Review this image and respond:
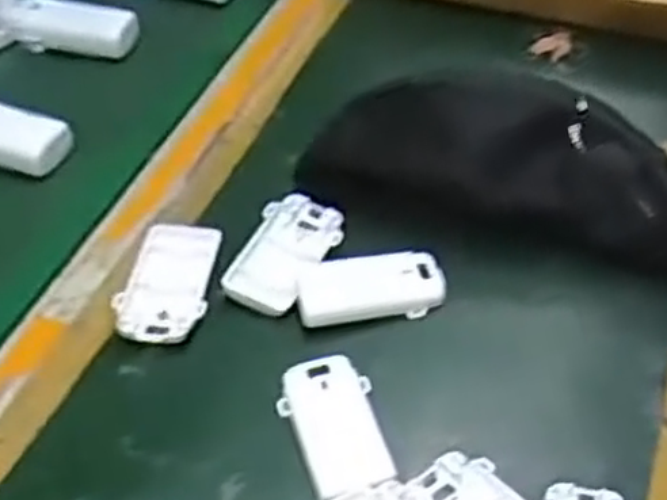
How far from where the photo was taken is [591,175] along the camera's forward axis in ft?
1.930

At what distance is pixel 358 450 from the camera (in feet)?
1.627

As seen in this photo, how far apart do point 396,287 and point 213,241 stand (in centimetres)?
12.6

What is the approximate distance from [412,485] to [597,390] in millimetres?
137

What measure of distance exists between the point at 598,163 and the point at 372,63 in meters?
0.324

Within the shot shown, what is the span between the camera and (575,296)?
1.885ft

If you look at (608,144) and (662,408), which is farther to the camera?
(608,144)

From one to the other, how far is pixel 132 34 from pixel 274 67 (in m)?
0.129

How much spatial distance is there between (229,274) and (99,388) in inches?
4.16

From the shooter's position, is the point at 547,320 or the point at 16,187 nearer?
the point at 547,320

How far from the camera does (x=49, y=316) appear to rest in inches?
23.22

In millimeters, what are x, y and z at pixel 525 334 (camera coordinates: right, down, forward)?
(125, 55, 571)

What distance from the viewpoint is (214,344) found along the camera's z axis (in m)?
0.565

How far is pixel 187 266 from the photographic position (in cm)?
60.0

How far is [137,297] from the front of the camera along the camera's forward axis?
579 mm

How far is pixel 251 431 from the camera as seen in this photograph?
52.1 centimetres

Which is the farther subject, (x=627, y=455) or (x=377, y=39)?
(x=377, y=39)

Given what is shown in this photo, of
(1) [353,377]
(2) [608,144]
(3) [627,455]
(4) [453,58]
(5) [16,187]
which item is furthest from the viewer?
(4) [453,58]

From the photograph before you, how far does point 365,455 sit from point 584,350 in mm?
165

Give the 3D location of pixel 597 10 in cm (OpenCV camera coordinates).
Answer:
(24.5, -22.0, 82.9)

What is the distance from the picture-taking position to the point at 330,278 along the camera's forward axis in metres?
0.582

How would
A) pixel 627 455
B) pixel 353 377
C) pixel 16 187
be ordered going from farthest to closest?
pixel 16 187 > pixel 353 377 > pixel 627 455

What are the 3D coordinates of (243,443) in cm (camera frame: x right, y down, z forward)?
(-4.9, 11.1, 51.5)
